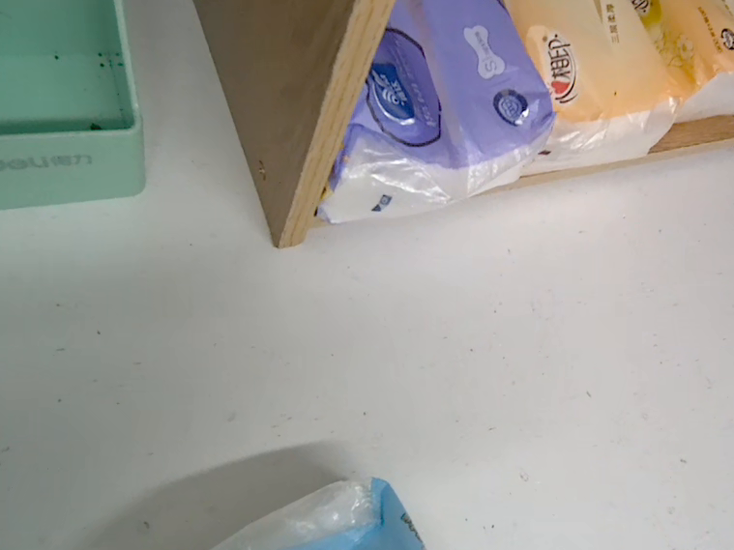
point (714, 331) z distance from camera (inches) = 13.6
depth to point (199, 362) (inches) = 10.7
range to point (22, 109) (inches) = 11.4
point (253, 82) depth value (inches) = 10.8
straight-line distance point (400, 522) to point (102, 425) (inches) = 4.5
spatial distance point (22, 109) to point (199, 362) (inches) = 4.5
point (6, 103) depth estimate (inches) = 11.4
